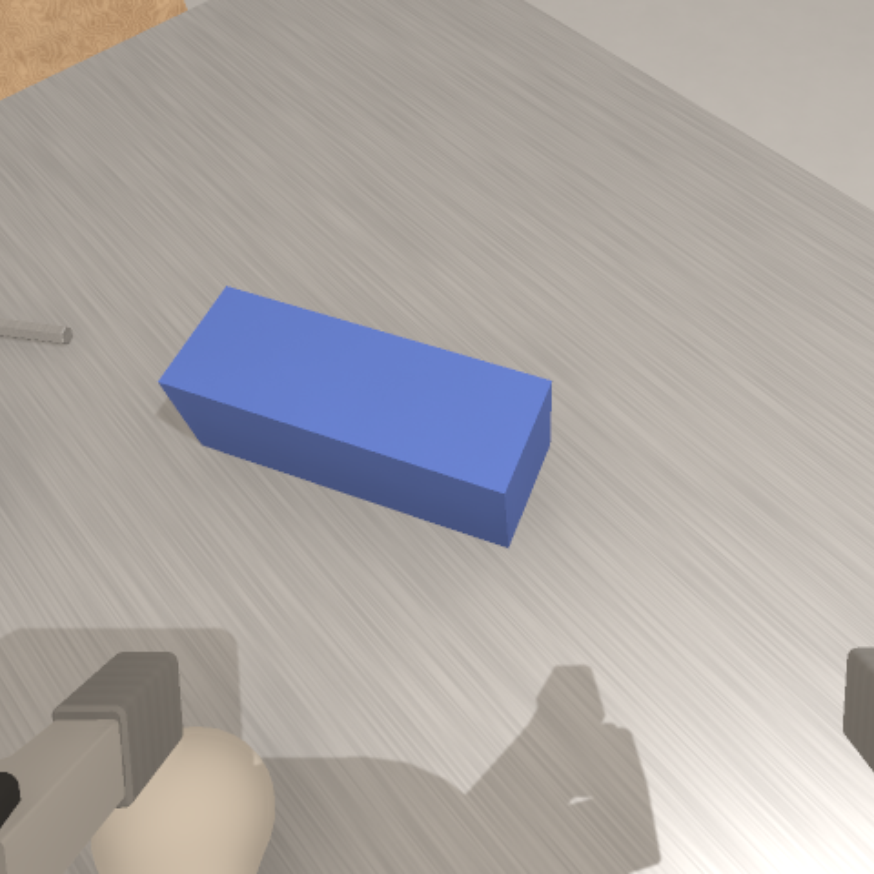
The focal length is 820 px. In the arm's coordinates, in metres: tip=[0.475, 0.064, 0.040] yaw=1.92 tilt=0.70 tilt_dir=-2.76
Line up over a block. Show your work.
Block: at (365, 412)
Where the gripper would land, going straight down: (522, 789)
Error right in the picture ≈ -0.039 m
Error up in the picture ≈ 0.083 m
Picture right, in the arm's axes = (cos(yaw), sin(yaw)) = (cos(1.92), sin(1.92)) = (-0.342, 0.940)
Picture up, in the arm's axes = (-sin(yaw), cos(yaw)) = (-0.940, -0.342)
Move = error right × picture right + error up × picture up = -0.039 × (-0.342, 0.940) + 0.083 × (-0.940, -0.342) = (-0.065, -0.065) m
Target = tip + move = (0.475, 0.064) + (-0.065, -0.065) = (0.410, -0.001) m
Distance to move = √((-0.065)² + (-0.065)²) = 0.092 m
Lined up to begin with (within 0.02 m)? 0.092 ≥ 0.02, so no
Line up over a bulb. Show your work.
Bulb: at (193, 813)
Where the gripper would land, going straight down: (522, 789)
Error right in the picture ≈ -0.064 m
Error up in the picture ≈ -0.009 m
Picture right, in the arm's axes = (cos(yaw), sin(yaw)) = (cos(1.92), sin(1.92)) = (-0.342, 0.940)
Picture up, in the arm's axes = (-sin(yaw), cos(yaw)) = (-0.940, -0.342)
Move = error right × picture right + error up × picture up = -0.064 × (-0.342, 0.940) + (-0.009) × (-0.940, -0.342) = (0.030, -0.057) m
Target = tip + move = (0.475, 0.064) + (0.030, -0.057) = (0.505, 0.007) m
Distance to move = √(0.030² + (-0.057)²) = 0.064 m
Lined up to begin with (within 0.02 m)? 0.064 ≥ 0.02, so no
